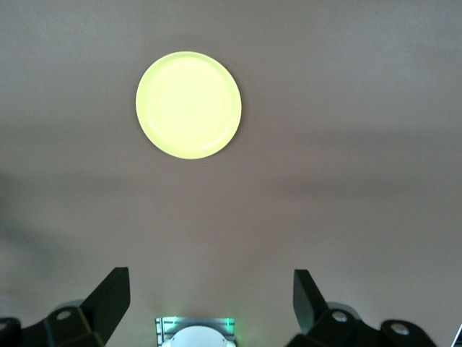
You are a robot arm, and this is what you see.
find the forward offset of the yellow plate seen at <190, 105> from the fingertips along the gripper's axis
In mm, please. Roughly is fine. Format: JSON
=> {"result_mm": 358}
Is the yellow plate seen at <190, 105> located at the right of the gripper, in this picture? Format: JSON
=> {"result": false}
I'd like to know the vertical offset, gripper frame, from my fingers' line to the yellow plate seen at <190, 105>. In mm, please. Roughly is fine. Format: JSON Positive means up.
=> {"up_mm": 143}
